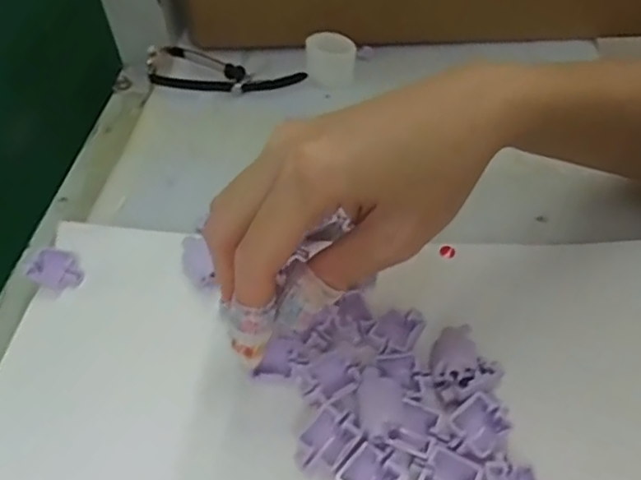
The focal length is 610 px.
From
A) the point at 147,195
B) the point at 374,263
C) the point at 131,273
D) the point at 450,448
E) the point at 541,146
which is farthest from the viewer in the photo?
the point at 147,195

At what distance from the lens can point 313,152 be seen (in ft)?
0.65

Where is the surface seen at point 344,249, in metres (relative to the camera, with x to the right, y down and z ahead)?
(0.009, 0.003, 0.218)

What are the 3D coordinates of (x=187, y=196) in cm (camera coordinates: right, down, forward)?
(-7.7, -2.5, 35.2)

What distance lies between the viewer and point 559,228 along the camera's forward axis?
0.33 metres

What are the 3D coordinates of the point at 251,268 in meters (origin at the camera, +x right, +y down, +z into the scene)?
(-0.024, 0.010, 0.208)

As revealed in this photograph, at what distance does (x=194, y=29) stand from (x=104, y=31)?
0.06 metres

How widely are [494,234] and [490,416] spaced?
0.12 metres

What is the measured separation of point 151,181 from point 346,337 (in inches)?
6.13

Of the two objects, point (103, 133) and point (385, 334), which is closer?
point (385, 334)

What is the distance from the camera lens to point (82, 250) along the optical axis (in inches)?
12.21

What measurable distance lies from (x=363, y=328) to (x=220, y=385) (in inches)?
2.66

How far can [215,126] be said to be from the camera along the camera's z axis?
0.38 meters

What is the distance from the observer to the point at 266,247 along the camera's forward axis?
204mm

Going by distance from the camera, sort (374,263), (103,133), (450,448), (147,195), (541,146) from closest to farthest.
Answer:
1. (374,263)
2. (450,448)
3. (541,146)
4. (147,195)
5. (103,133)

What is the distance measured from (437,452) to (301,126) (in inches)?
5.34

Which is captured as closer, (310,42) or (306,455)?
(306,455)

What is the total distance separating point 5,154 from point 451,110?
0.33 meters

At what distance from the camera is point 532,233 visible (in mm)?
327

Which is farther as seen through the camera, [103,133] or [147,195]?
[103,133]

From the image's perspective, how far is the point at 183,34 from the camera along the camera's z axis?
1.423ft

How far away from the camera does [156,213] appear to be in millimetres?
343

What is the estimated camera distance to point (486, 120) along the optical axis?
0.703 ft
